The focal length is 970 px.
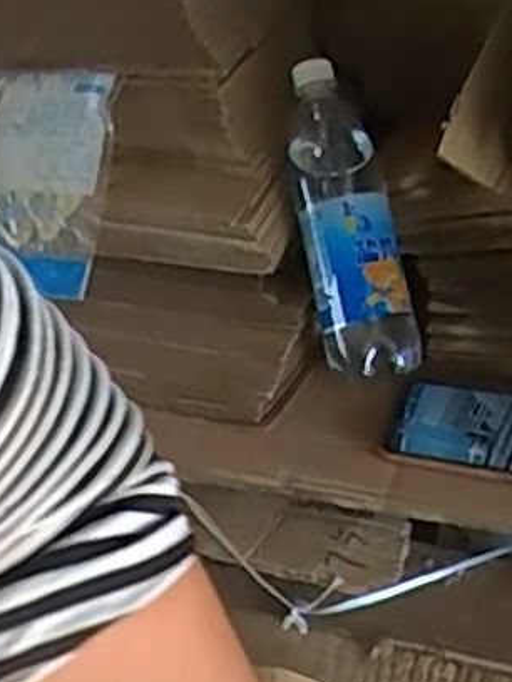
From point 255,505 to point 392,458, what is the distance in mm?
103

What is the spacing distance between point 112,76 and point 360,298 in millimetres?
258

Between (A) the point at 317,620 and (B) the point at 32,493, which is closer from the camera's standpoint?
(B) the point at 32,493

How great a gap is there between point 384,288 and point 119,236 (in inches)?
8.09

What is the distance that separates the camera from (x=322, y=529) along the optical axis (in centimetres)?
65.6

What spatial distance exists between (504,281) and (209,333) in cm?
21.1

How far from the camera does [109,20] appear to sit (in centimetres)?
73.0

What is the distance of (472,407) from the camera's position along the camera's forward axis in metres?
0.653

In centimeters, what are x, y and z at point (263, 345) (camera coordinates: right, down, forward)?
(0.5, 0.3, 67.9)

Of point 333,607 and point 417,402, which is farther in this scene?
point 417,402

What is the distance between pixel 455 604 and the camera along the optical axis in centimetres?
60.8

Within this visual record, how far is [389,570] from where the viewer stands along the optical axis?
0.620 metres

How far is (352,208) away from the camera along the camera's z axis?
2.135ft

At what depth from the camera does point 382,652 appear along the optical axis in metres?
0.583

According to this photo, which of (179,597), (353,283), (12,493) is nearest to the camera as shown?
(12,493)

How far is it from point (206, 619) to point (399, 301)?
0.377m

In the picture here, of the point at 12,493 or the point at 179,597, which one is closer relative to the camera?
the point at 12,493

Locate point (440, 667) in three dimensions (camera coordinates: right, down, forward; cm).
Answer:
(11.1, 19.5, 57.6)

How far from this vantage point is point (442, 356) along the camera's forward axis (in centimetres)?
70.0

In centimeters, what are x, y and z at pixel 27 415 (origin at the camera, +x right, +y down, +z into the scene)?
(-6.5, 2.1, 27.9)

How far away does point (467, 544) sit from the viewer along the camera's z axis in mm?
638

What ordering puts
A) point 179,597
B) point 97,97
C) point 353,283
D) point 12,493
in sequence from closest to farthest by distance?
point 12,493, point 179,597, point 353,283, point 97,97

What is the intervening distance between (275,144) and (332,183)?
0.053 meters
